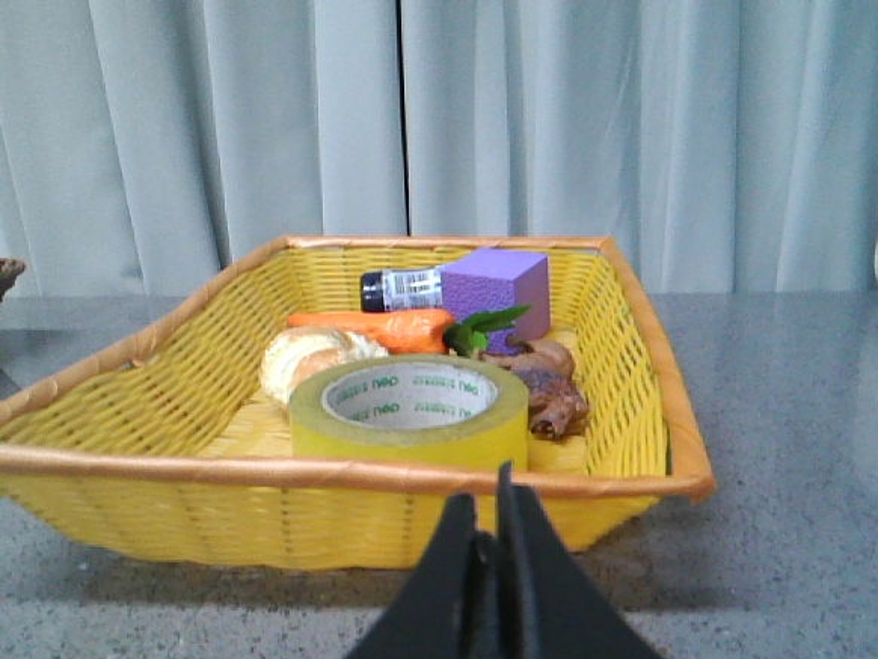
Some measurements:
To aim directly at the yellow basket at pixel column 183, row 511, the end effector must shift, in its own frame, down.
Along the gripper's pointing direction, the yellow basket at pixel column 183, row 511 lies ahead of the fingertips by 14.5 centimetres.
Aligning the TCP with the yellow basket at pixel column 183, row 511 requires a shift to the left.
